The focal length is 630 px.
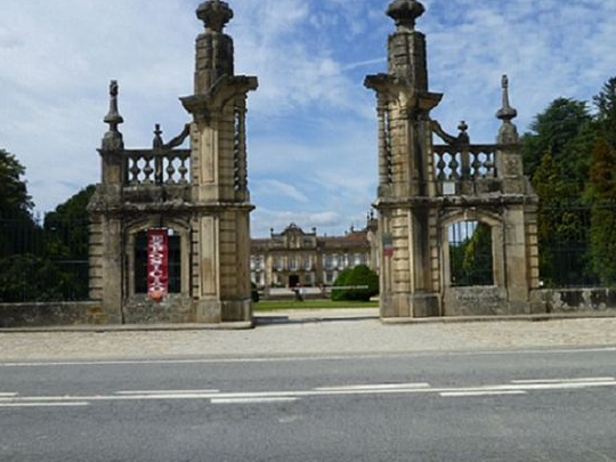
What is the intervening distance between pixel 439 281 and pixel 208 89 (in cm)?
881

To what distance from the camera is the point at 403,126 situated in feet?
61.0

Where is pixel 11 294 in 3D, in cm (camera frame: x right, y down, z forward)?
(-843, 181, 1796)

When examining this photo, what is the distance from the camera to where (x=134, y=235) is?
18112 mm

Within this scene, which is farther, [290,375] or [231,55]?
[231,55]

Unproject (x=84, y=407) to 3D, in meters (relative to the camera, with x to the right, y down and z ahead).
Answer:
(-2.41, 1.91, 6.84)

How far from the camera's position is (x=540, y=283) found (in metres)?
19.1

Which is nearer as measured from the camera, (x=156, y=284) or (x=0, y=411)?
(x=0, y=411)

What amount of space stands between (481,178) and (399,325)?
5.17m

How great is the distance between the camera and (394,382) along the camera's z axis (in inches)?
314

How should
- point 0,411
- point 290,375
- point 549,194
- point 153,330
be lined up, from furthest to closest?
point 549,194 > point 153,330 > point 290,375 > point 0,411

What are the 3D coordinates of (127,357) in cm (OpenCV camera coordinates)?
(-323, 226, 1128)

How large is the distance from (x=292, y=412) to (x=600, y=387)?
370 cm

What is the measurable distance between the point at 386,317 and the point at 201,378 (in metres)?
10.1

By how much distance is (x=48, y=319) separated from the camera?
1760cm

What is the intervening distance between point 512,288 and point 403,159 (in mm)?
4906

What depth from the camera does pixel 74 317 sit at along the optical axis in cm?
1771

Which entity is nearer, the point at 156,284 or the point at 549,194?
the point at 156,284

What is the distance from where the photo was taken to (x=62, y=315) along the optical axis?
17679 mm

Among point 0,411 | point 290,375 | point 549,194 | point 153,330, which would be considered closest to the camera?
point 0,411

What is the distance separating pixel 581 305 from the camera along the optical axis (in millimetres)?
18152

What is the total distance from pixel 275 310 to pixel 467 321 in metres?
13.0

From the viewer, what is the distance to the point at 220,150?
18402 millimetres
